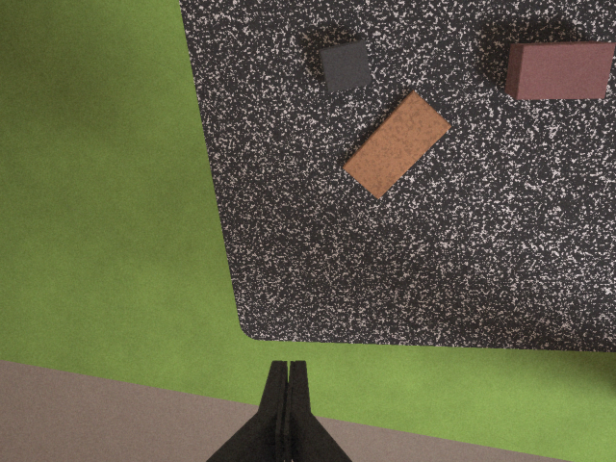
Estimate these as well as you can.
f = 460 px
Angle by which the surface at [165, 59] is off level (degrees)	0
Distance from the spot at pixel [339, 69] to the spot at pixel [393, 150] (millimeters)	67
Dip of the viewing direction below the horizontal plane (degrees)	64
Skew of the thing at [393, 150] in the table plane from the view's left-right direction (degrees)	50
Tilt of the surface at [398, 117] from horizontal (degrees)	1
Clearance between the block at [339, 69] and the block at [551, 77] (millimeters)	85
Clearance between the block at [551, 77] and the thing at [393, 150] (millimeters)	38
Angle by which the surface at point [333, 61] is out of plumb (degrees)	90
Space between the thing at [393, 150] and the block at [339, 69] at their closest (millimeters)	24
